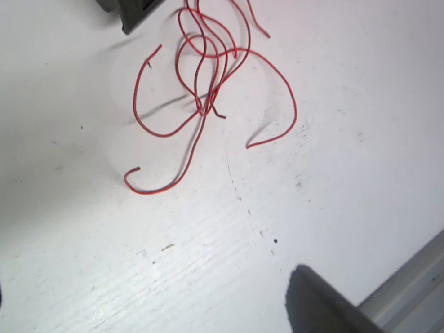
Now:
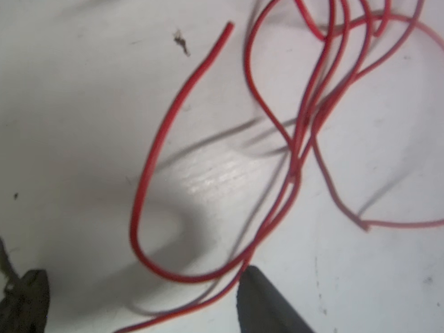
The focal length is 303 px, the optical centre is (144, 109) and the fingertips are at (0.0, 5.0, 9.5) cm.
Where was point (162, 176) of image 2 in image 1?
[146, 120]
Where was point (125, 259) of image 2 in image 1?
[131, 160]
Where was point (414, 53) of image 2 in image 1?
[257, 65]
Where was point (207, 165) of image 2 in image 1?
[166, 115]
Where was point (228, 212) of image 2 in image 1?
[179, 139]
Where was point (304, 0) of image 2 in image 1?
[195, 44]
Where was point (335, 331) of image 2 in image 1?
[249, 212]
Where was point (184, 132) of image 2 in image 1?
[153, 100]
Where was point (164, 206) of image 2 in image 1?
[148, 134]
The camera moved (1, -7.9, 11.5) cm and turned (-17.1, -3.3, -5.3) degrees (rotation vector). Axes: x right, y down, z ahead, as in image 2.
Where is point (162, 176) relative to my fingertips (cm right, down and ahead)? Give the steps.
Same point in image 1: (146, 120)
Lens distortion: small
Corrected for the turn = (146, 120) rotated by (17.1, 3.3, 5.3) degrees = (167, 29)
Disparity in y = 29 - 176 = -147 px
Pixels from centre = 29 - 109 = -80 px
Depth = (focal length * move down - pixels from centre * move ahead) / disparity = (303 * (-7.9) - (-80) * 11.5) / (-147) = (-2393.7 - (-920)) / (-147) = -1473.7 / (-147) = 10.0 cm
Right of the camera = (x - centre x) * depth / focal length = (162 - 144) * 10.0 / 303 = 0.6 cm
Down from the camera = (y - centre y) * depth / focal length = (176 - 109) * 10.0 / 303 = 2.2 cm
From the fingertips = (right, down, depth) - fingertips = (0.6, 2.2, 10.0) - (0.0, 5.0, 9.5) = (0.6, -2.8, 0.5) cm
Between the fingers? no
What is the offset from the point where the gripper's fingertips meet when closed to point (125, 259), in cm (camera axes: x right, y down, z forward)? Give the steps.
Same point in image 1: (131, 160)
Lens distortion: small
Corrected for the turn = (131, 160) rotated by (17.1, 3.3, 5.3) degrees = (148, 68)
Disparity in y = 68 - 259 = -191 px
Pixels from centre = 68 - 109 = -41 px
Depth = (focal length * move down - pixels from centre * move ahead) / disparity = (303 * (-7.9) - (-41) * 11.5) / (-191) = (-2393.7 - (-471.5)) / (-191) = -1922.2 / (-191) = 10.1 cm
Right of the camera: about -0.6 cm
Down from the camera: about 4.7 cm
From the fingertips = (right, down, depth) - fingertips = (-0.6, 4.7, 10.1) - (0.0, 5.0, 9.5) = (-0.6, -0.3, 0.6) cm
Between the fingers? maybe
